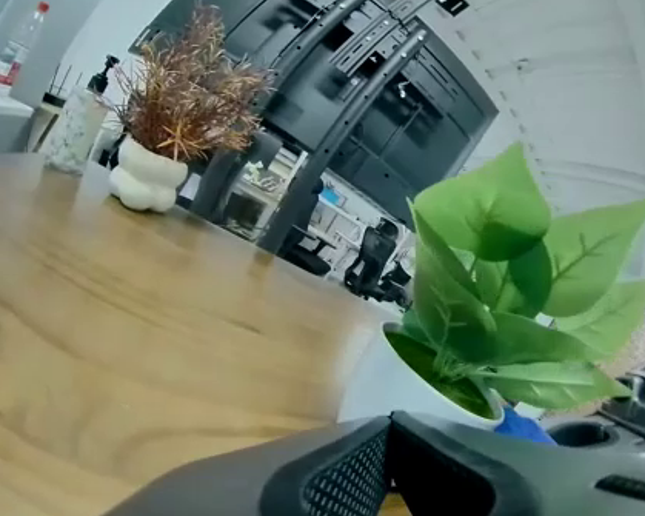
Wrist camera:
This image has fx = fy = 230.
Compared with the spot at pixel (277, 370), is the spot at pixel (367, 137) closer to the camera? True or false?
false
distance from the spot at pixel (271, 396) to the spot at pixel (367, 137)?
approx. 0.748 m
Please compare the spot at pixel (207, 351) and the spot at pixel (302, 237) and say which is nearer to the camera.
the spot at pixel (207, 351)
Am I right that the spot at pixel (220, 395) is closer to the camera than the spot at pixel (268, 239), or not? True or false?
true
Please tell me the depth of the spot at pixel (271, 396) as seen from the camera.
approx. 0.147 m
